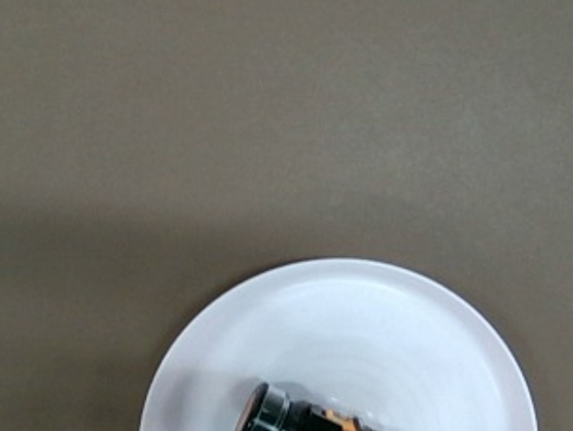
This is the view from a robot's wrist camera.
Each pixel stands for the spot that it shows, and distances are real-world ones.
The vector from the spot at pixel 220,228 to the spot at pixel 108,258 has a length of 0.05 meters.
The actual distance between the spot at pixel 496,401 and the spot at pixel 162,15 is close to 0.24 meters.
The spot at pixel 162,15 sits 0.34 meters from the camera.
The actual distance between the spot at pixel 504,398 and the spot at pixel 57,403 is close to 0.21 meters.
The range from the camera to the spot at pixel 220,228 is 0.34 meters.
The camera sees the spot at pixel 57,403 at a depth of 0.34 meters.
From the lens, the spot at pixel 335,2 is about 0.34 meters away.
The depth of the spot at pixel 496,401 is 0.33 meters.
